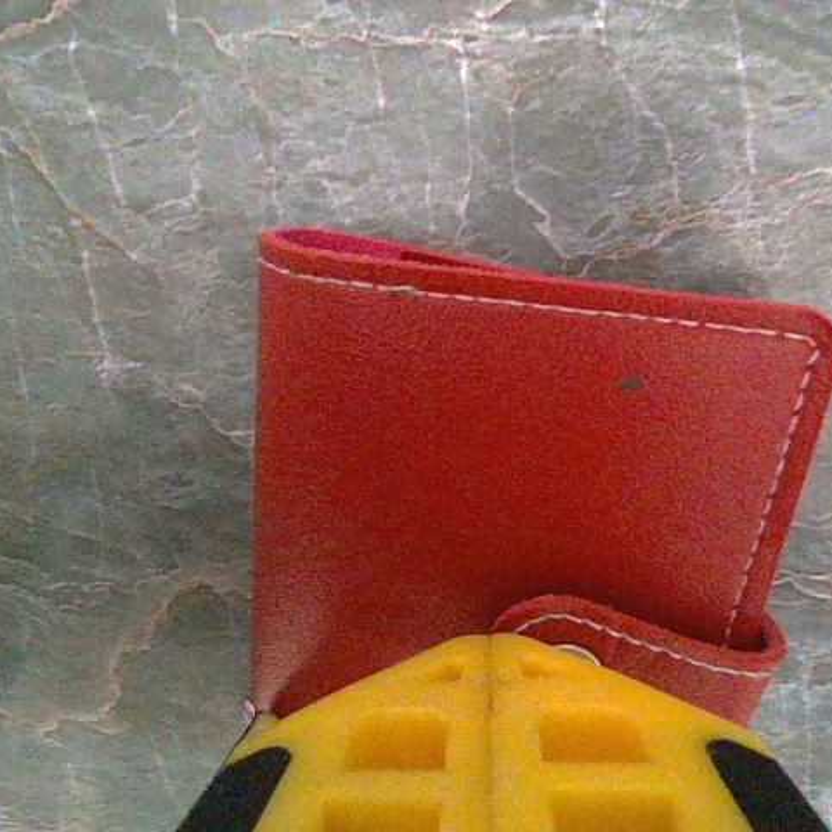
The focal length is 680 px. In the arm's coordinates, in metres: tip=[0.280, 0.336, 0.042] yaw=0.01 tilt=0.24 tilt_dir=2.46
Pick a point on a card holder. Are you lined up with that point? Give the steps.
Card holder: pixel (517, 451)
Going straight down, the gripper lands at: (501, 637)
Gap right in the picture ≈ 0.002 m
Gap up in the picture ≈ 0.029 m
Picture right, in the arm's axes = (cos(yaw), sin(yaw)) = (cos(0.01), sin(0.01)) = (1.000, 0.010)
Picture up, in the arm's axes = (-sin(yaw), cos(yaw)) = (-0.010, 1.000)
Move = gap right × picture right + gap up × picture up = 0.002 × (1.000, 0.010) + 0.029 × (-0.010, 1.000) = (0.002, 0.029) m
Goal = tip + move = (0.280, 0.336) + (0.002, 0.029) = (0.282, 0.365) m
Distance to move = √(0.002² + 0.029²) = 0.029 m
Lined up (within 0.02 m)? 0.029 ≥ 0.02, so no
